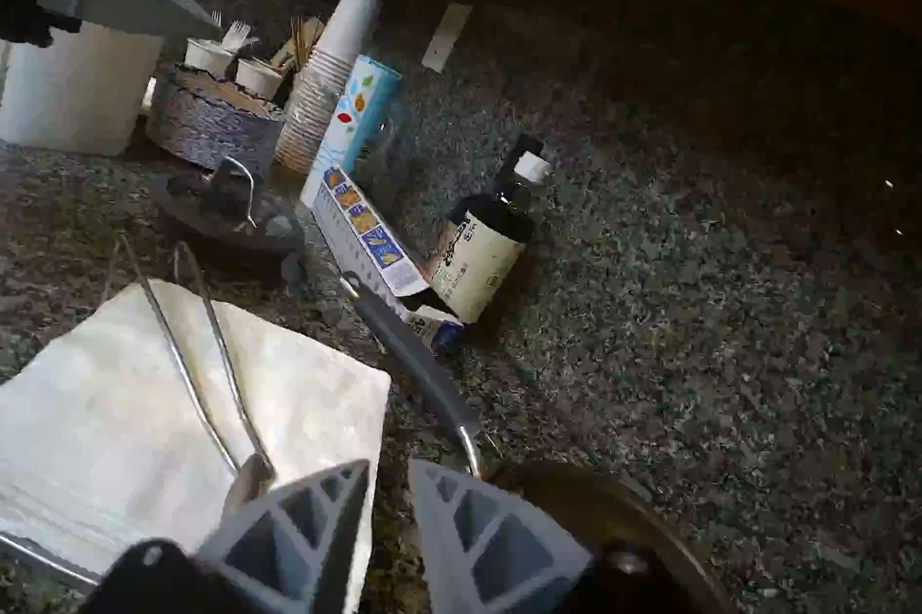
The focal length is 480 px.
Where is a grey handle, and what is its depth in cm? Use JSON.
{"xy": [457, 416], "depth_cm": 31.1}
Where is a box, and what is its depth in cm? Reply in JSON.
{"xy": [365, 248], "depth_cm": 47.6}
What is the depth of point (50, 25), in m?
0.199
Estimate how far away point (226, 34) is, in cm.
93.5
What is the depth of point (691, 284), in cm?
39.2
